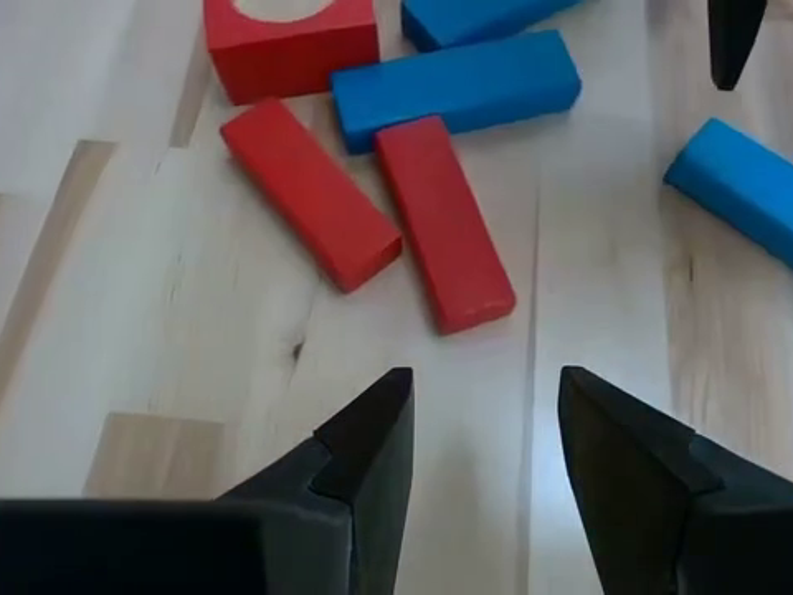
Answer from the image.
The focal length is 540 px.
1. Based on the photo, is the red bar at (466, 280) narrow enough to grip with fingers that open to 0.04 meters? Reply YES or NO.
YES
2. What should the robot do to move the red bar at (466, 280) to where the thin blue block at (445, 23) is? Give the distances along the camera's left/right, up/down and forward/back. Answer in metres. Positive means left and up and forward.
+0.006, +0.101, +0.038
